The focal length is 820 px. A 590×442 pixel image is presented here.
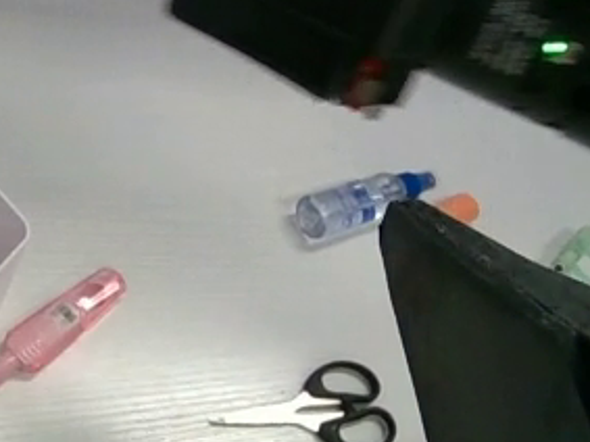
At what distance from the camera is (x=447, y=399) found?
12.7 centimetres

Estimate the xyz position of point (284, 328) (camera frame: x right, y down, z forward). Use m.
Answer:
(-0.008, 0.067, 0.535)

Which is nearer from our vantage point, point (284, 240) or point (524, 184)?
point (284, 240)

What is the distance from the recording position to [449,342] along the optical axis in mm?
124

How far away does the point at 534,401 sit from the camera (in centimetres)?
9.7

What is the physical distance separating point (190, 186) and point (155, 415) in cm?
17.1

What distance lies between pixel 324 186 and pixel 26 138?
226mm

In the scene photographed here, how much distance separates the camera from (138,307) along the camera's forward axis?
495 millimetres

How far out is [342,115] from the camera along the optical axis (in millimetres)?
685

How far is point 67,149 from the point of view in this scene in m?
0.539

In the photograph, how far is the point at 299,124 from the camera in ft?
2.154

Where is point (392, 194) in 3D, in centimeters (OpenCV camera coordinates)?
(7.1, -2.1, 62.6)

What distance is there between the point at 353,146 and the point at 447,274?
549 mm

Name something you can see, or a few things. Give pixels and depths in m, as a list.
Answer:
- blue-capped tube (357, 207): 0.603 m

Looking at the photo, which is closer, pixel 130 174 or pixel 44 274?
pixel 44 274

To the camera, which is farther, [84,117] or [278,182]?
[278,182]

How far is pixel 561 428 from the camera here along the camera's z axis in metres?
0.092

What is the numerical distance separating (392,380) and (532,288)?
0.456m
